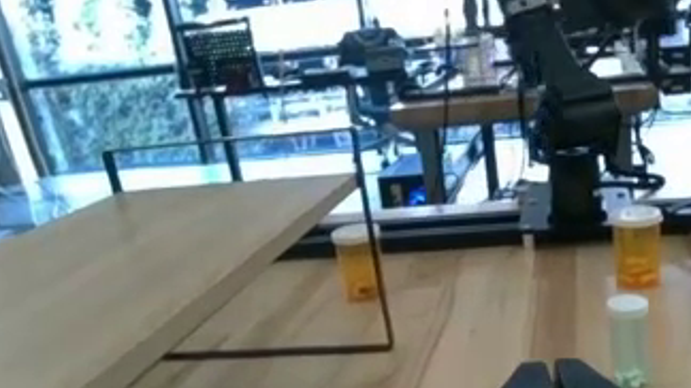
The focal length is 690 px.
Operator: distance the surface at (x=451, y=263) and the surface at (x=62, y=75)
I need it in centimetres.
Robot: 427.5 centimetres
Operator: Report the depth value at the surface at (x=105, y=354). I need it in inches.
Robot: 10.4 inches
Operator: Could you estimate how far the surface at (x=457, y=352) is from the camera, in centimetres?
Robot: 52.9 centimetres
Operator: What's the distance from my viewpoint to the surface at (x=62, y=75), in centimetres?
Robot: 456.2 centimetres
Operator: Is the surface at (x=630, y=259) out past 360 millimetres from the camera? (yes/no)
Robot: Yes
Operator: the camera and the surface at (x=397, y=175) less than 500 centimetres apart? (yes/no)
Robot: Yes
